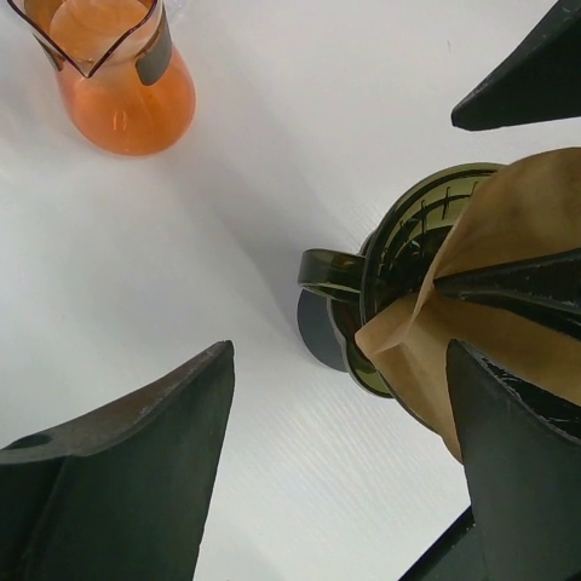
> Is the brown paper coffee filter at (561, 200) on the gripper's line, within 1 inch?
No
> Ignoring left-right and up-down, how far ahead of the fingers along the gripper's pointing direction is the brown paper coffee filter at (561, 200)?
4.6 centimetres
